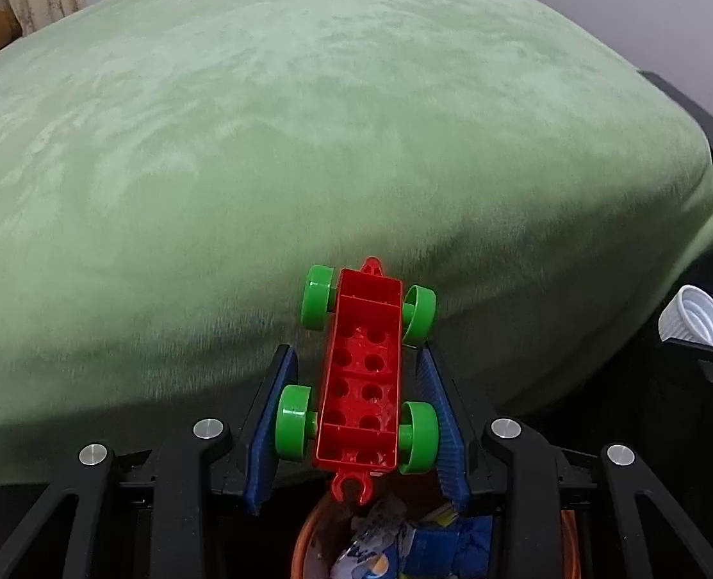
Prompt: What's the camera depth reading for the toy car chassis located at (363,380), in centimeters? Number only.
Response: 10.6

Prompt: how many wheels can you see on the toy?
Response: four wheels

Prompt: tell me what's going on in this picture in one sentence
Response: a gripper is holding a red toy car base with green wheels in front of a soft green-covered surface, with a bin of wrappers and packaging below.

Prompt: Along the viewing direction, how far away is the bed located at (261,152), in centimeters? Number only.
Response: 17.9

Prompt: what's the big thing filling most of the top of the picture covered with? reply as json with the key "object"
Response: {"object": "soft green blanket"}

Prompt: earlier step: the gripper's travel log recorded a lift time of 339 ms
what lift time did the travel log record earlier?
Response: 339 ms

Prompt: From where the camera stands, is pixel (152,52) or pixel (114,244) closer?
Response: pixel (114,244)

